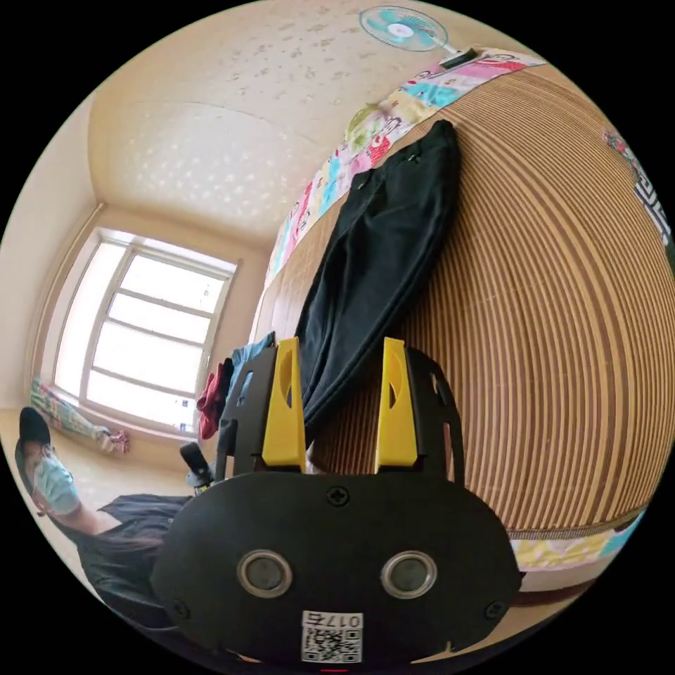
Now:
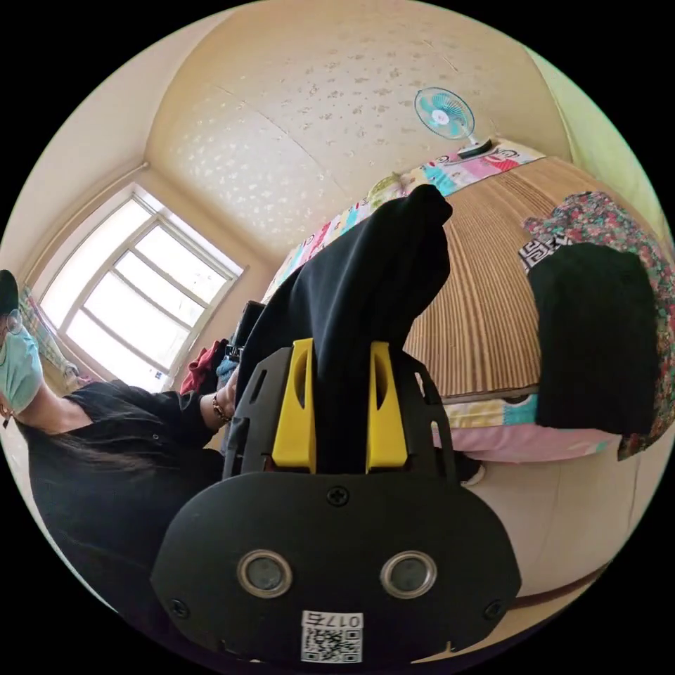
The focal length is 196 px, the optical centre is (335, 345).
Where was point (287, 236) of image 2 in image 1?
[269, 213]
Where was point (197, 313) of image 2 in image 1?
[204, 327]
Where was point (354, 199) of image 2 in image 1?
[331, 146]
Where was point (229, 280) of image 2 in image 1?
[226, 281]
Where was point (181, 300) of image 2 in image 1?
[183, 320]
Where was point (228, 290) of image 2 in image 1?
[227, 291]
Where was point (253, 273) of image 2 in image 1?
[248, 264]
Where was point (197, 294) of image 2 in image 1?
[198, 307]
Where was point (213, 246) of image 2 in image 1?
[197, 253]
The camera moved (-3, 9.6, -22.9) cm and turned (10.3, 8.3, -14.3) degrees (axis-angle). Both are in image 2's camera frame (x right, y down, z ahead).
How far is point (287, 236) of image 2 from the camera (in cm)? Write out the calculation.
Match in image 1: (269, 213)
Lens distortion: too large to triangulate
Depth by eye ≈ 182.5 cm
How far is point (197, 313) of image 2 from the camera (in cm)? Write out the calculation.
Match in image 1: (204, 327)
Lens distortion: too large to triangulate
Depth by eye ≈ 177.2 cm
